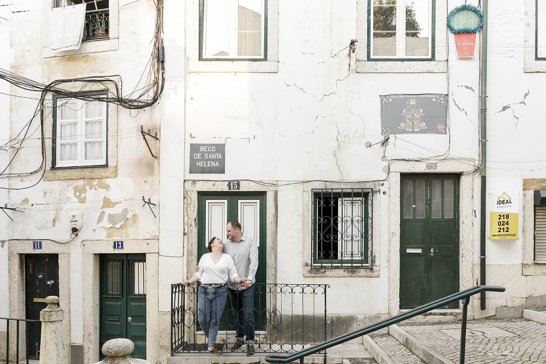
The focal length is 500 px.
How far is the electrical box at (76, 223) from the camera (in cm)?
791.0
